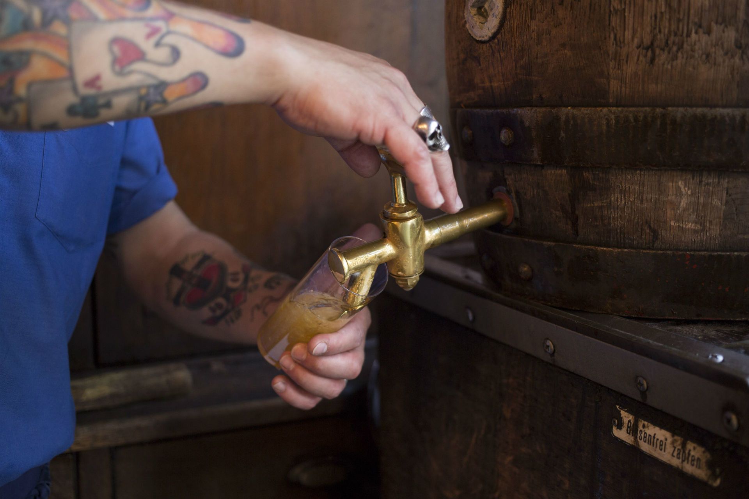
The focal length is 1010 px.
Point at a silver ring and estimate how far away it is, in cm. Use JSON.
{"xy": [430, 131], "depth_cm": 81.6}
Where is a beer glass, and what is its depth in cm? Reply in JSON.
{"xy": [319, 305], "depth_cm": 93.2}
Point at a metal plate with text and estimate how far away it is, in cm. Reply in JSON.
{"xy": [666, 446], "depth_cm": 82.0}
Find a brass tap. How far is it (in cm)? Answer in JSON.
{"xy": [410, 235], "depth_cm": 86.7}
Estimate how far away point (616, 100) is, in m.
0.845
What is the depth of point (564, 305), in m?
0.933
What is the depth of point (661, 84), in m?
0.829
